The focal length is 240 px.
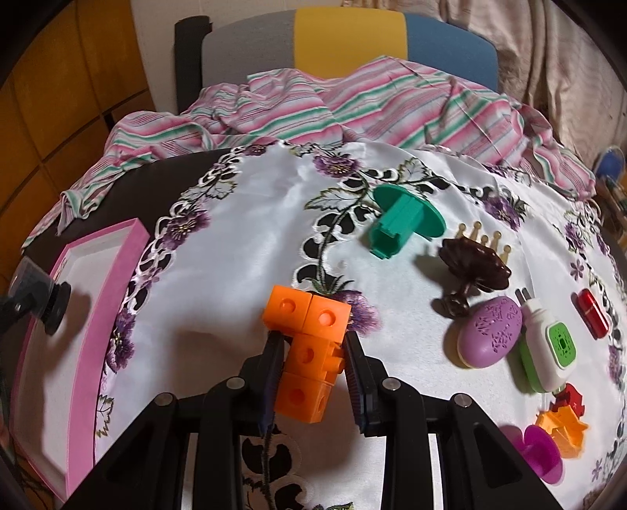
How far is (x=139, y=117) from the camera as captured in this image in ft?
1.38

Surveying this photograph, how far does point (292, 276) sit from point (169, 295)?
0.353 feet

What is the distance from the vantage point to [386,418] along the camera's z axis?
0.216 feet

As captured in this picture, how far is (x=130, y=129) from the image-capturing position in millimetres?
412

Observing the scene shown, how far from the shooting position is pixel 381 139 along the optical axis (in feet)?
1.49

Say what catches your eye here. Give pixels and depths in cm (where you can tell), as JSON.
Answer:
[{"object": "white embroidered cloth", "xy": [242, 243], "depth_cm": 20.9}, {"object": "dark table", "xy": [184, 173], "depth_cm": 31.3}, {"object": "orange blocks", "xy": [307, 345], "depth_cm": 10.3}, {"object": "pink box", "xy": [84, 369]}]

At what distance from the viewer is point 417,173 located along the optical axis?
26.0 centimetres

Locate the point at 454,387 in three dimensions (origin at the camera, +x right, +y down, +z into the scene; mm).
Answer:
(95, 75, 128)

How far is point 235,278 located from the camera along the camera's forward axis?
18.7cm

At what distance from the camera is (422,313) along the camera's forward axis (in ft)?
0.53

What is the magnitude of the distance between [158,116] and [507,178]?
77.7cm

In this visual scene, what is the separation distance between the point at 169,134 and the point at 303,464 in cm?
63.1

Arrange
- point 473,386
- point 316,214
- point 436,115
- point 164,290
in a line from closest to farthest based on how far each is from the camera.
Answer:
point 473,386 → point 164,290 → point 316,214 → point 436,115

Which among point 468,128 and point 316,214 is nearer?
point 316,214

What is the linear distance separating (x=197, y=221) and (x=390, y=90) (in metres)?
0.54

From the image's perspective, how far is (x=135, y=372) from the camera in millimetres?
139

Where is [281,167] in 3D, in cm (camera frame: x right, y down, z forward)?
(-3.8, -13.5, 28.1)

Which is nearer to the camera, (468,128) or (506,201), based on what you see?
(506,201)
